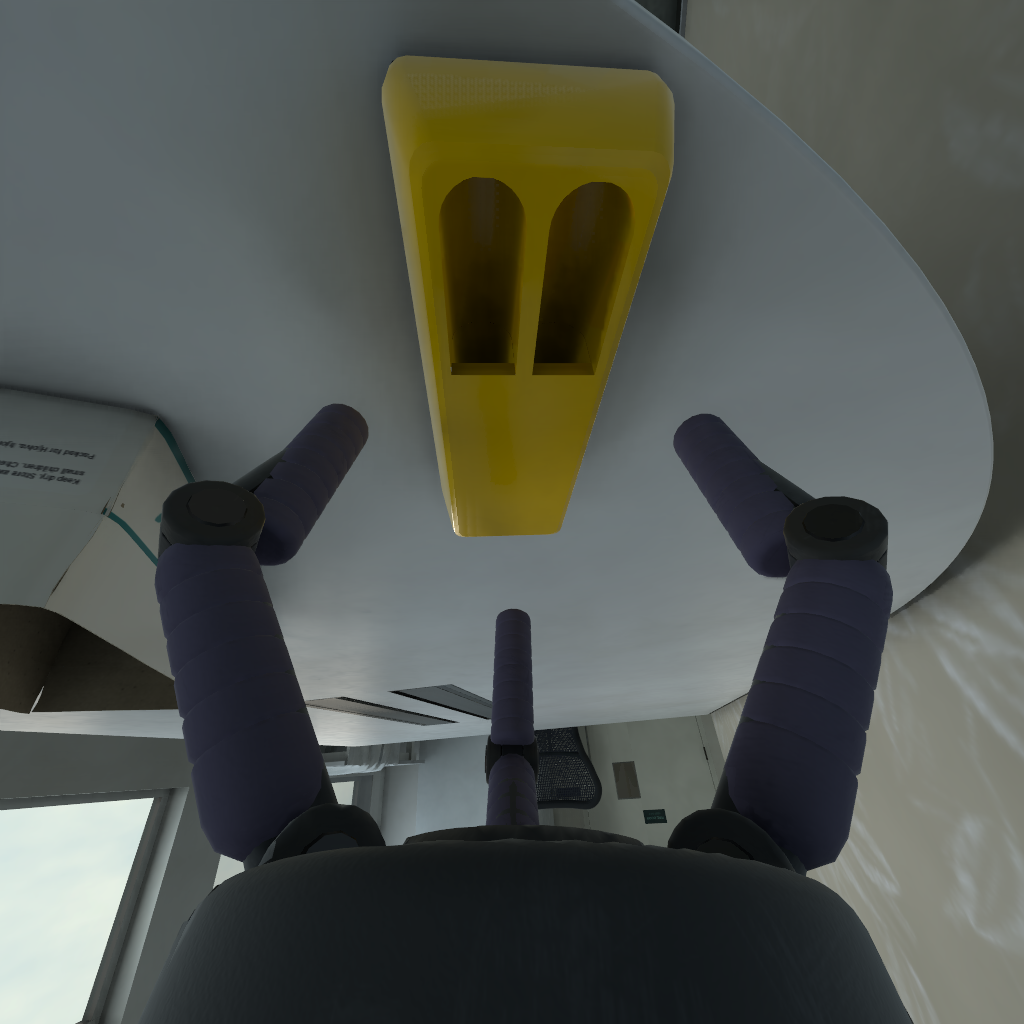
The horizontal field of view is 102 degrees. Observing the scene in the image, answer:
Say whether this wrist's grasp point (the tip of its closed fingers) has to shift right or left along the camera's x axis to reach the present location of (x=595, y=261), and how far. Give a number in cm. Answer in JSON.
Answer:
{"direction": "right", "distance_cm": 1.8}

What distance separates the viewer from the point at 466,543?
0.262 meters

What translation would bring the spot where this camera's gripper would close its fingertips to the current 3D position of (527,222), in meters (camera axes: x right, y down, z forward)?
(0.001, -0.053, -0.054)

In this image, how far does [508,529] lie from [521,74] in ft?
0.431

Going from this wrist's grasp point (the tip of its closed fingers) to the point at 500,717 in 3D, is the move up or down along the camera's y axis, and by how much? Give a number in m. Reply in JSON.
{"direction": "down", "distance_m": 0.066}

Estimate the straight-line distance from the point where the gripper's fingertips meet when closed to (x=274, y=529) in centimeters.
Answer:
7.2

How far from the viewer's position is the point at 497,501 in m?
0.155

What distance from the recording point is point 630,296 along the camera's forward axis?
0.295 ft

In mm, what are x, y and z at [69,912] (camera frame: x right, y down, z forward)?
(-4025, 3643, 3738)

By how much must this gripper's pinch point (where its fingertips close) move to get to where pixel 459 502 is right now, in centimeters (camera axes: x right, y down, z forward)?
(-2.2, -0.3, 2.3)

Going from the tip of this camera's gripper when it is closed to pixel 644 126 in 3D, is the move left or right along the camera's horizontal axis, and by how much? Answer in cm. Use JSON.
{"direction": "right", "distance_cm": 2.1}

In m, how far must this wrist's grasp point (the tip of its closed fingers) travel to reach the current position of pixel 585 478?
0.090

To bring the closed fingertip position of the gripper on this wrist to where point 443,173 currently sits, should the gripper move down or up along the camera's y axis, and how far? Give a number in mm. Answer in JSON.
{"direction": "up", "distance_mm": 56}

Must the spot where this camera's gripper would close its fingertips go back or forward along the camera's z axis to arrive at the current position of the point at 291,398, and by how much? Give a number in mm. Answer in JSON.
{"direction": "forward", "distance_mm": 25}

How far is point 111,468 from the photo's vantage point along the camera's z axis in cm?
14.0

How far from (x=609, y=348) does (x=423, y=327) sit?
46 millimetres

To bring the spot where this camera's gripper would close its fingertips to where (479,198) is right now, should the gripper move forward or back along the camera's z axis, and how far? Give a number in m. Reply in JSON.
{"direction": "back", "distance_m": 0.047}

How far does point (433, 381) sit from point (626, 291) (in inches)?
2.02

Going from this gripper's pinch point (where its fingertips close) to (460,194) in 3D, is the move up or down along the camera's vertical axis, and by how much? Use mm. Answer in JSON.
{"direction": "up", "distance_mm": 62}

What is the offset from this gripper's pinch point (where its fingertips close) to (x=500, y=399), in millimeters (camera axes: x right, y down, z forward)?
(-5, -30, -18)
